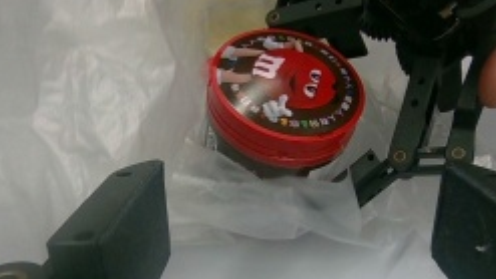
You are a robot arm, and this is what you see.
**Question:** Tell me the width of the red-and-white labelled container in the real world.
**Answer:** 6.4 centimetres

**Question:** Work out how far the red-and-white labelled container is from the camera's viewpoint.
**Answer:** 17.3 centimetres

